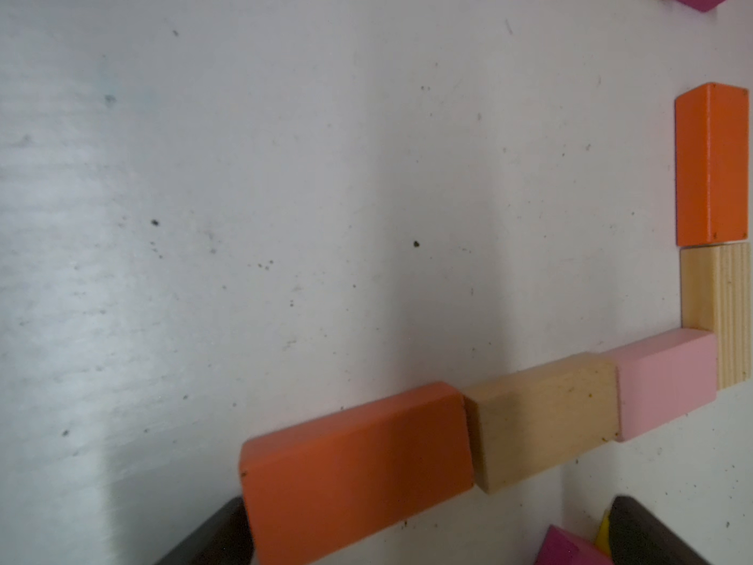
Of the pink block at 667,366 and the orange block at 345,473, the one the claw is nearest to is the orange block.
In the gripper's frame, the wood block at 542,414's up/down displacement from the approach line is 6mm up.
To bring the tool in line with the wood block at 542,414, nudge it right.
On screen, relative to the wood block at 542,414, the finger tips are lower.
